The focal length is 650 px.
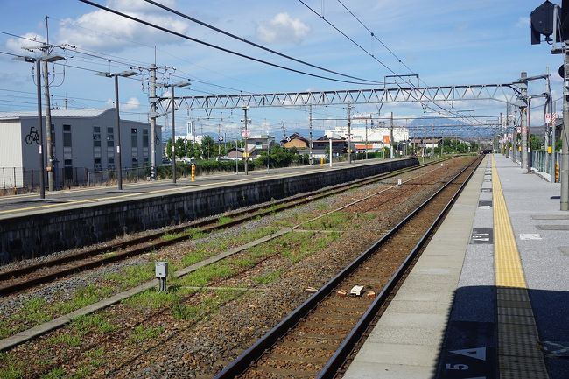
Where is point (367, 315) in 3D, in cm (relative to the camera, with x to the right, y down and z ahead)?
(114, 174, 896)

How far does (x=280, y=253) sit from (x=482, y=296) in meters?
6.02

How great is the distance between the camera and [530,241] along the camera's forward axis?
52.7 feet

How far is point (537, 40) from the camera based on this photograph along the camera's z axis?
72.0 ft

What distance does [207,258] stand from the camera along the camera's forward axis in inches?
576

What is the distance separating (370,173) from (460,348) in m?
53.2

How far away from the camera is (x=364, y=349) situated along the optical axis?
7.80 metres

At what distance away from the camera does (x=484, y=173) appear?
5766 cm

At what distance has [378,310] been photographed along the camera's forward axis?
31.7 feet

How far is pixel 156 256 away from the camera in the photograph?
15.0 m

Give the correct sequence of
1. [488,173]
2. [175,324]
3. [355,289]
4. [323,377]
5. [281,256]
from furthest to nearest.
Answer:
[488,173] → [281,256] → [355,289] → [175,324] → [323,377]

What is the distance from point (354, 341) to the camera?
8062 mm

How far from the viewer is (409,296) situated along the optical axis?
34.7 feet

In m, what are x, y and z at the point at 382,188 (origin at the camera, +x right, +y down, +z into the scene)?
(6.08, -0.05, 40.06)

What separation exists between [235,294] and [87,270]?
13.9 ft

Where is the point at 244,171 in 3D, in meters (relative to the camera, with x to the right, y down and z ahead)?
(-4.10, -1.80, 66.81)

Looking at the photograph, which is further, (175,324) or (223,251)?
(223,251)

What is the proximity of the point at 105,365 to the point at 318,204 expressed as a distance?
22.3 metres

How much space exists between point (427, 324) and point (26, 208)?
19427 mm

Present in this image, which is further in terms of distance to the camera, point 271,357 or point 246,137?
point 246,137

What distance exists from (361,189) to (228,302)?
30032 millimetres

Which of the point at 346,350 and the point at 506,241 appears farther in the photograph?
the point at 506,241

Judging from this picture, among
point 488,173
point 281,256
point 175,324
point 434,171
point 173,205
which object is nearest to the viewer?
point 175,324
